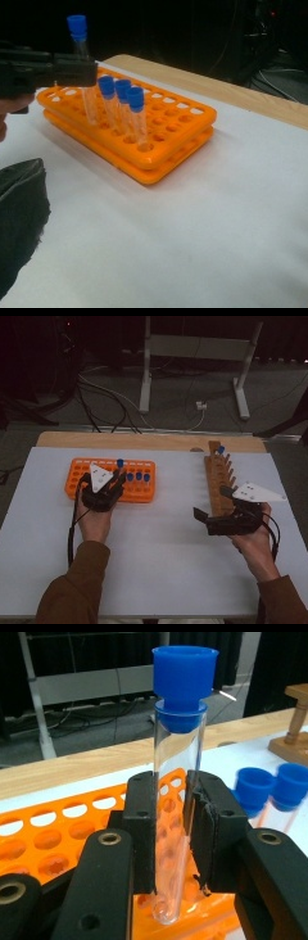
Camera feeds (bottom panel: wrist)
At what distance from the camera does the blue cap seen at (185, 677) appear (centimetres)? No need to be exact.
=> 6
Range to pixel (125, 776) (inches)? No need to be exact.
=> 13
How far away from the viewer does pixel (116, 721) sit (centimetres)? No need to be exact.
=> 195
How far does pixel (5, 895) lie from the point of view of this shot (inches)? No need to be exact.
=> 2
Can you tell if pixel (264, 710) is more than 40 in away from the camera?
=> Yes
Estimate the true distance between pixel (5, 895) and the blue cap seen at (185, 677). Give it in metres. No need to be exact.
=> 0.06
